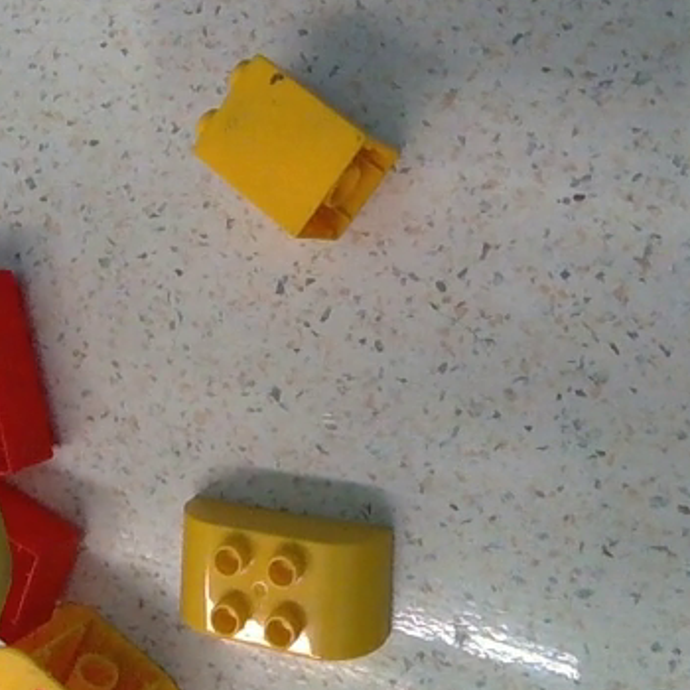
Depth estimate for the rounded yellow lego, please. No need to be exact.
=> About 21 cm.
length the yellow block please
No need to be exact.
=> About 5 cm.
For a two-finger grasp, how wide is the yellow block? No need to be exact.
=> About 3 cm.
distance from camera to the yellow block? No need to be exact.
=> About 19 cm.
